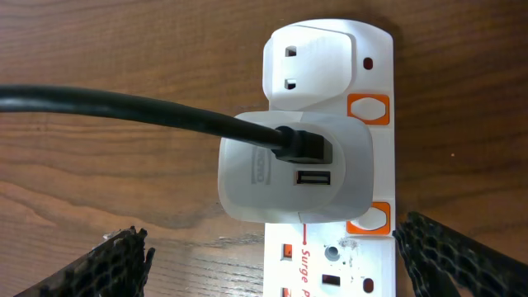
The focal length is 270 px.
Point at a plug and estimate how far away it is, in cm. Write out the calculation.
Pixel: (274, 190)
Endpoints: (219, 165), (373, 169)
Size in the image = √((373 − 219)² + (169 − 165)²) = 154 px
Actual size ≈ 6.6 cm
Distance = focal length × actual size ÷ size in the image = 270 × 6.6 ÷ 154 = 11.6 cm
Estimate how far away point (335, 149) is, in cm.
10.3
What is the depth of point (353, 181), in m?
0.102
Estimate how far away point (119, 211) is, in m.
0.211
